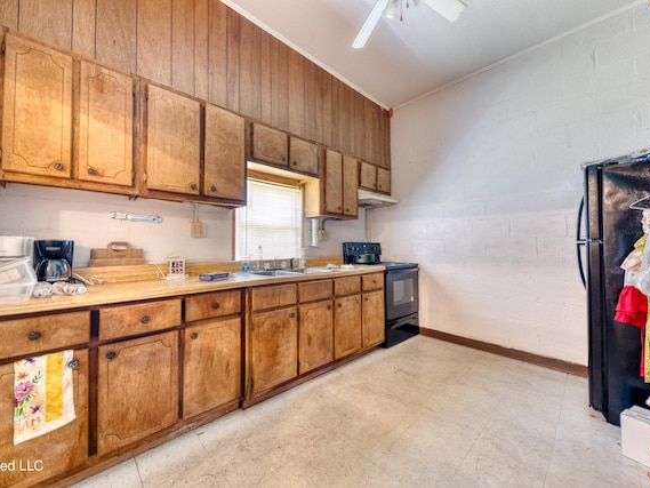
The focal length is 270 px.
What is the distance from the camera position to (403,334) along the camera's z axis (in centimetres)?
335

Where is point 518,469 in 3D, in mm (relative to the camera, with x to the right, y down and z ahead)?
(1004, 1184, 1483)

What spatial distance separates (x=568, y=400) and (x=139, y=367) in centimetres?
298

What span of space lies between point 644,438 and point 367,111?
3709mm

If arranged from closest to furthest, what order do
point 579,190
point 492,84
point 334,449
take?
point 334,449 → point 579,190 → point 492,84

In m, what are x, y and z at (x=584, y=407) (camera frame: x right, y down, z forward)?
(1.85, 1.18, 2.06)

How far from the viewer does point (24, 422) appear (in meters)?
1.07

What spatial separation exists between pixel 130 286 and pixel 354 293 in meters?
1.90

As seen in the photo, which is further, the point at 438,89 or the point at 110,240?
the point at 438,89

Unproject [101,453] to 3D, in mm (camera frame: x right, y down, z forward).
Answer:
(-1137, 1057, 1282)

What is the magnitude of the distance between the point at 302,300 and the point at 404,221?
215 cm

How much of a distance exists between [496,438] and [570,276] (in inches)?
69.7

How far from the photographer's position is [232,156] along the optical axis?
2129mm

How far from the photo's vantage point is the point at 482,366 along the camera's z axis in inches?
107

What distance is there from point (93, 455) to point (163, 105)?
207 centimetres

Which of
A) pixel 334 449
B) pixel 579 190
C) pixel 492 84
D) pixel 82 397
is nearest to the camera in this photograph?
pixel 82 397

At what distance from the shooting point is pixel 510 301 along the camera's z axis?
2970 mm

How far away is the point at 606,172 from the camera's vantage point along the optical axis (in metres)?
1.84

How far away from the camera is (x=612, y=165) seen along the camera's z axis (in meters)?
1.82

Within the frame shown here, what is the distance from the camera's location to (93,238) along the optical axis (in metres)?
1.73

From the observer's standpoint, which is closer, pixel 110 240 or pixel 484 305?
pixel 110 240

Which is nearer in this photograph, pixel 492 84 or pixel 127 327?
pixel 127 327

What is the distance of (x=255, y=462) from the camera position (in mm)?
1446
